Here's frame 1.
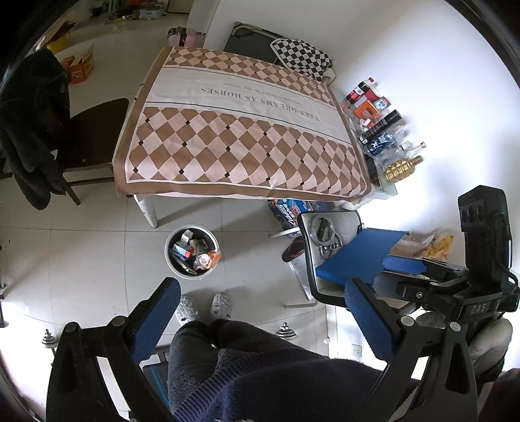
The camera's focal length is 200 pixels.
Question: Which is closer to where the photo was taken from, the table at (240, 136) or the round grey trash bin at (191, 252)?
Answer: In this photo, of the table at (240, 136) and the round grey trash bin at (191, 252), the one closer to the camera is the table.

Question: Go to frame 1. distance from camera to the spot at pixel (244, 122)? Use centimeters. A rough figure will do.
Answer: The spot at pixel (244, 122) lies at roughly 57 cm from the camera.

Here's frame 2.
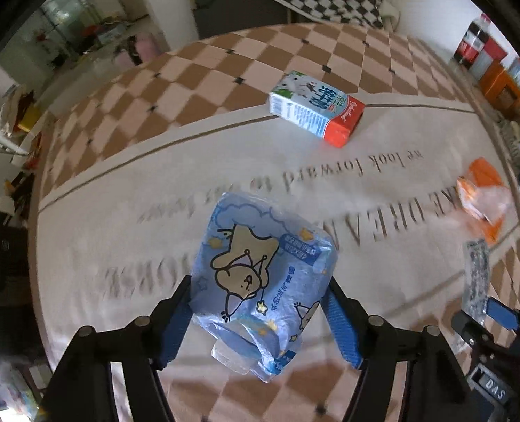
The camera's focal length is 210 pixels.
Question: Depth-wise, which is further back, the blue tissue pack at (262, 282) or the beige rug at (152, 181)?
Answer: In terms of distance to the camera, between the blue tissue pack at (262, 282) and the beige rug at (152, 181) the larger belongs to the beige rug.

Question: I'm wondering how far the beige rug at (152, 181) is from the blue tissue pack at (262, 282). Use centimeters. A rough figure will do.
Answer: As the crow flies, the blue tissue pack at (262, 282) to the beige rug at (152, 181) is 17 cm.

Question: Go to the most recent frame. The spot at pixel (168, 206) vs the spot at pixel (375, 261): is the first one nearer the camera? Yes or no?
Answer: No.

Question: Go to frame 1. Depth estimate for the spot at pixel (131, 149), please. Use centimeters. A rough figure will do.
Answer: The range from the camera to the spot at pixel (131, 149) is 40 cm.

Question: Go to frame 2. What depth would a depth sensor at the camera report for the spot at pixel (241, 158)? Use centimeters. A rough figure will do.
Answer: Along the camera's viewing axis, the spot at pixel (241, 158) is 19 cm out.

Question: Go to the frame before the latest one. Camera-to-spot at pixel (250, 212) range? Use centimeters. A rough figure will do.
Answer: The distance from the camera to the spot at pixel (250, 212) is 132 cm.

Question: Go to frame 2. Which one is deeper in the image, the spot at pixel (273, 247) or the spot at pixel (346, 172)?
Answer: Of the spot at pixel (346, 172) and the spot at pixel (273, 247), the one with the larger depth is the spot at pixel (346, 172).

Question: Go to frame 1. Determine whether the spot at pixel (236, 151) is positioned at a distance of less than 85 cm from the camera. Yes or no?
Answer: Yes.

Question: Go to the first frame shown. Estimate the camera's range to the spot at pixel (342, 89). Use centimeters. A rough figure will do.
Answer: The camera is separated from the spot at pixel (342, 89) by 114 cm.

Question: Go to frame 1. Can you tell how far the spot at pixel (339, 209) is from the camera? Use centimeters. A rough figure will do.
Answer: Seen from the camera, the spot at pixel (339, 209) lies at a depth of 118 cm.

